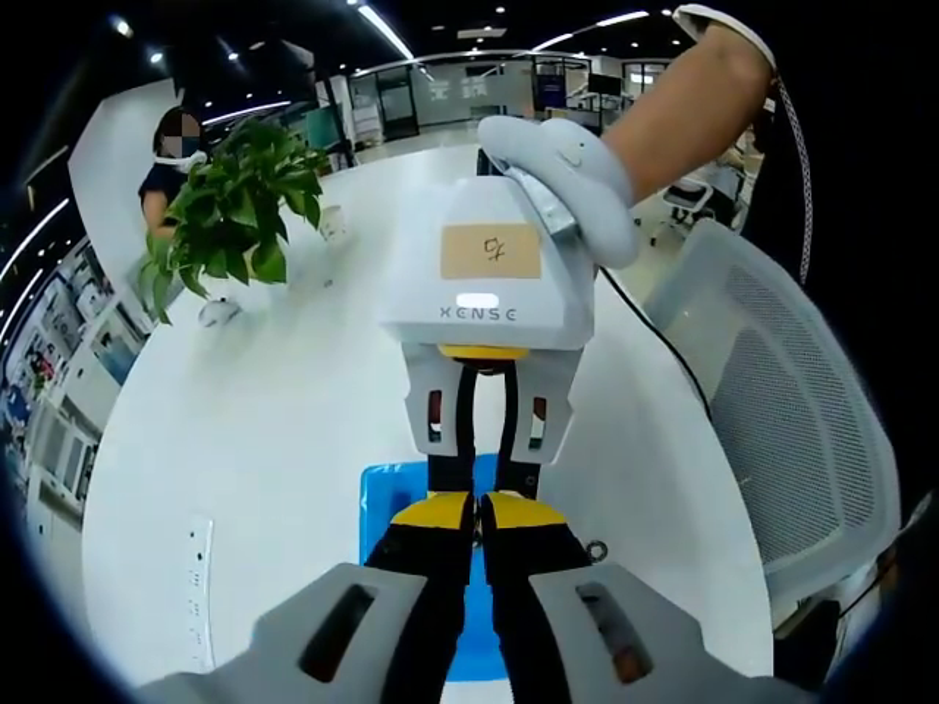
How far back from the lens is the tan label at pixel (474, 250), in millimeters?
79 mm
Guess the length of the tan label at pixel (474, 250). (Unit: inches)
1.0 in
